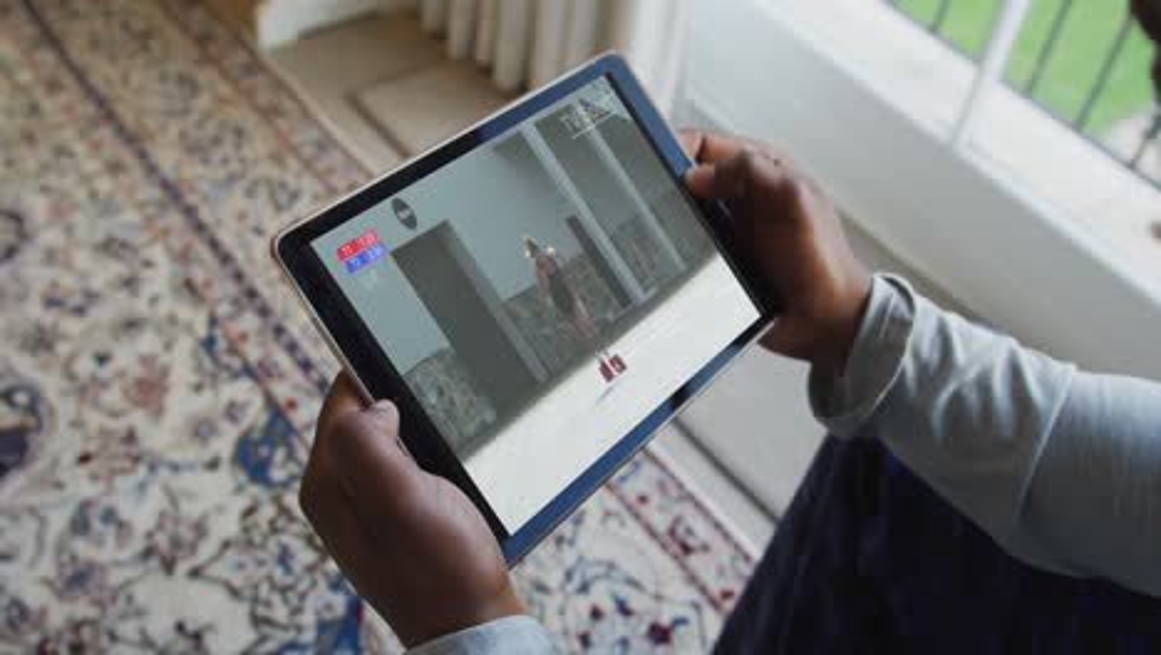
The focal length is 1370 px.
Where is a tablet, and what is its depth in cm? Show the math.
Position in the image: (532, 294)
Endpoints: (403, 413), (685, 160)
Apparent size = √((685 − 403)² + (413 − 160)²) = 379 px
Real size ≈ 20.0 cm
Distance from the camera = focal length × real size / apparent size = 1370 × 20.0 / 379 = 72.3 cm
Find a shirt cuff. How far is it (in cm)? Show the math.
Position in the image: (867, 360)
Endpoints: (829, 430), (906, 281)
Apparent size = √((906 − 829)² + (430 − 281)²) = 168 px
Real size ≈ 9.3 cm
Distance from the camera = focal length × real size / apparent size = 1370 × 9.3 / 168 = 75.8 cm
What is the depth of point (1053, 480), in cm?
71.4
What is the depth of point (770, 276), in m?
0.806
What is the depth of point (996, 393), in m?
0.739
